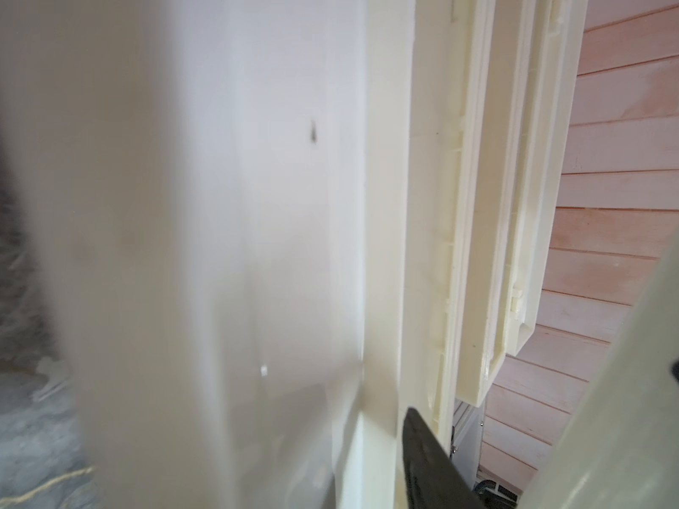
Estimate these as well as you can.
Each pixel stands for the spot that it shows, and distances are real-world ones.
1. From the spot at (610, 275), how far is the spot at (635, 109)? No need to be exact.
About 9 in, straight-line.
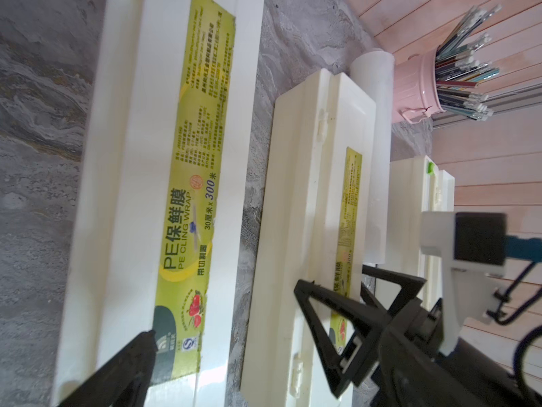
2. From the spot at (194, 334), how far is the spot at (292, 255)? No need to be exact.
About 4 in, straight-line.
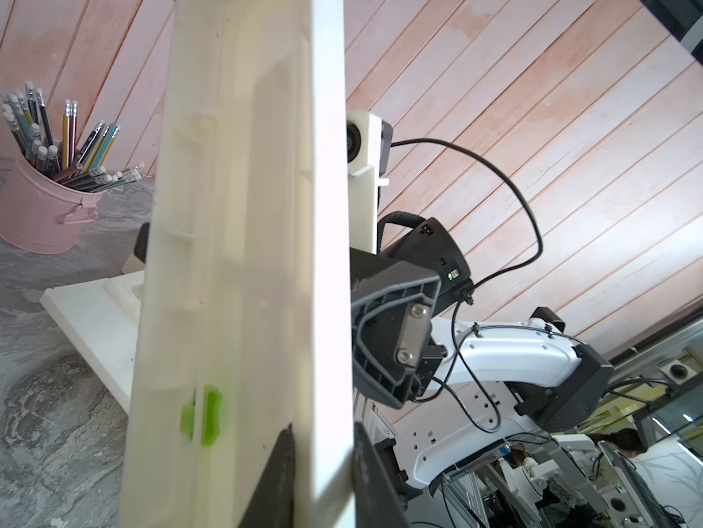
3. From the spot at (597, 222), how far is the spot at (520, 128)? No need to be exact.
About 10 in, straight-line.
